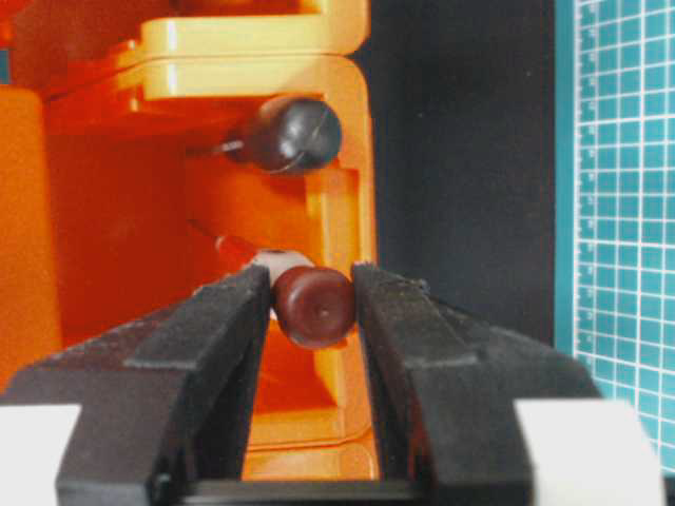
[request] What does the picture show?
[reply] A dark two-fingered gripper has its fingers around the reddish handle of a tool in an orange bin, with a black-handled tool nearby and a teal gridded mat on the right.
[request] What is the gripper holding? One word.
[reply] Screwdriver
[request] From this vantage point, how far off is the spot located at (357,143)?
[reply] 185 mm
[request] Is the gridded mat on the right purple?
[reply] No, it's teal with white lines.
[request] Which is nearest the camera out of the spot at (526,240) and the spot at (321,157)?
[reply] the spot at (321,157)
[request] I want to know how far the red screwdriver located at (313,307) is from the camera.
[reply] 149 mm
